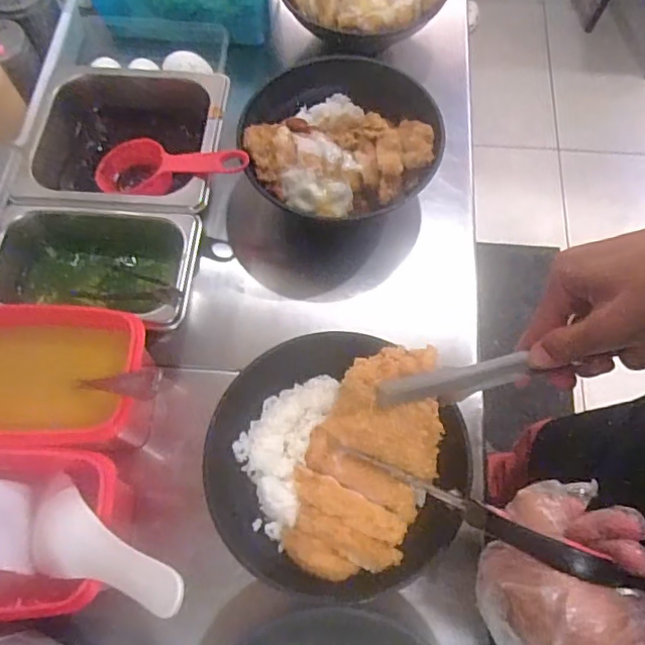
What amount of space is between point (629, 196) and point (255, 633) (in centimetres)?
151.4

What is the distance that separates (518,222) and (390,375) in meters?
1.21

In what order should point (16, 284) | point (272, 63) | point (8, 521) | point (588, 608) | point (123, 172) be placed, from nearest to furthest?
point (588, 608), point (8, 521), point (16, 284), point (123, 172), point (272, 63)

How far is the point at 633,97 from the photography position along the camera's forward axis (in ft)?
5.49

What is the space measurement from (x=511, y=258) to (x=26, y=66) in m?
1.19

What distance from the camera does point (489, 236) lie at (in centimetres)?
146.4

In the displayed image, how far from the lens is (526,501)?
0.32 metres

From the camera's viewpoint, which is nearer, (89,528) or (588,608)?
(588,608)

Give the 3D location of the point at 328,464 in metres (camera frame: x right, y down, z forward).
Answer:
(0.004, 0.103, 0.410)

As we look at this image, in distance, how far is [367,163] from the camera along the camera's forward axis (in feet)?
1.64

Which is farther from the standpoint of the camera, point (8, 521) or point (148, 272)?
point (148, 272)

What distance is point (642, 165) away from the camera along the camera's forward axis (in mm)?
1522

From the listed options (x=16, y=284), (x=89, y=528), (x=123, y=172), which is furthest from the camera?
(x=123, y=172)

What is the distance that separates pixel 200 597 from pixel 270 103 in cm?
44.4

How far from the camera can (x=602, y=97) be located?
165.7 cm

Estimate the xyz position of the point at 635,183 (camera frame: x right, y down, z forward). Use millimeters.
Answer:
(844, -375, 1515)

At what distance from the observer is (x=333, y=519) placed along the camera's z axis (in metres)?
0.38

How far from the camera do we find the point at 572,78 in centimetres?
164.7

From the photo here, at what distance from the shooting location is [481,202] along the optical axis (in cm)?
149.3

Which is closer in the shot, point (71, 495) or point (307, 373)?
point (71, 495)

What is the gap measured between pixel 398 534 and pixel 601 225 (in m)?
1.38

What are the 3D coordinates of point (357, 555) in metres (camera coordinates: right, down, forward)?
(0.023, 0.153, 0.371)

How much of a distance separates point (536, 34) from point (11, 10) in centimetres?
156.1
